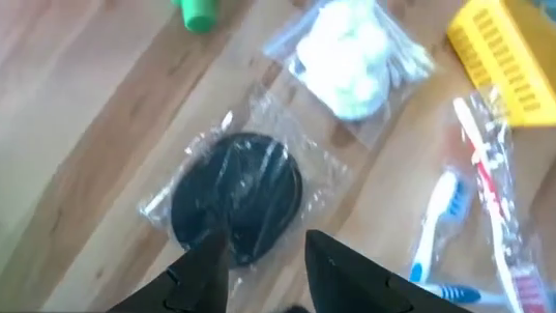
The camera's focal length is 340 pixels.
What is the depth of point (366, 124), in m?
0.247
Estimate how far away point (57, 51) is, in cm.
22.6
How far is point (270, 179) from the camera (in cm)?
22.4
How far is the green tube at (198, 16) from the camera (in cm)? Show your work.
Real size ≈ 2.2 cm
Endpoints: (183, 16), (216, 16)
Apparent size = 216 − 183 = 33 px
Distance = focal length × real size ÷ apparent size = 340 × 2.2 ÷ 33 = 22.7 cm
